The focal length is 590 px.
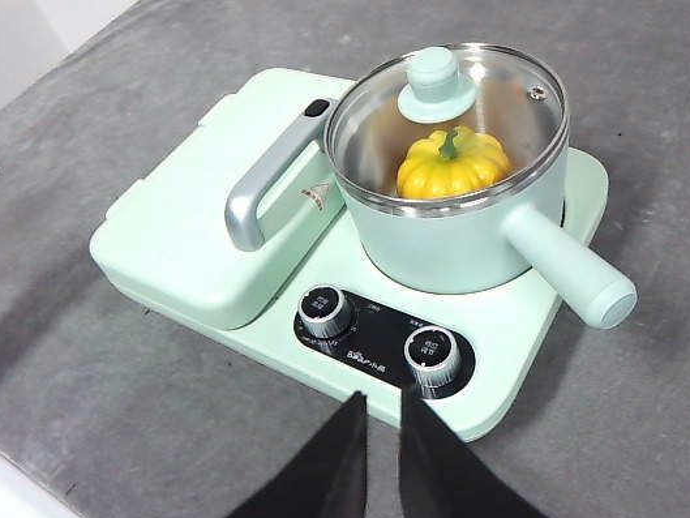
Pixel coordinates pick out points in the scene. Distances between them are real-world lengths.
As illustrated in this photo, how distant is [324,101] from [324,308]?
0.164 m

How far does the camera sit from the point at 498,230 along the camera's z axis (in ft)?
1.147

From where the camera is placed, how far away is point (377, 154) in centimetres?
41.2

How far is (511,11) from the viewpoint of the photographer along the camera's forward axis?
0.698 metres

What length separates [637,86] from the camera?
559mm

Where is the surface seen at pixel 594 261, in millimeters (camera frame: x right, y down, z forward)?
(132, 1, 306)

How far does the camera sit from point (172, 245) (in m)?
0.449

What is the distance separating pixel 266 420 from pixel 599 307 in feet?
0.832

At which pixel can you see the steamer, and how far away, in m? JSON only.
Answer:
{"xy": [455, 252], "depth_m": 0.362}

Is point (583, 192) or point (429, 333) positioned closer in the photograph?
point (429, 333)

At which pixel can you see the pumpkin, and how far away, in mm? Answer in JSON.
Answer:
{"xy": [451, 166], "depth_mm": 388}

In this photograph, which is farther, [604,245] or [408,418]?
[604,245]

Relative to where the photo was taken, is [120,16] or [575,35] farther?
[120,16]

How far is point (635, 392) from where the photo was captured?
1.241ft

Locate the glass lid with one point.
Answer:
[508, 95]

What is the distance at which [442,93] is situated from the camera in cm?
36.1

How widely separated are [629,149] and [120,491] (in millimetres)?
496

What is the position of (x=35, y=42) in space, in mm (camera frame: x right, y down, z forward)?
(-749, -527, 1494)

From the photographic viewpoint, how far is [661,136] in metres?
0.512

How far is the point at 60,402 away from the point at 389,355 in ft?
0.962
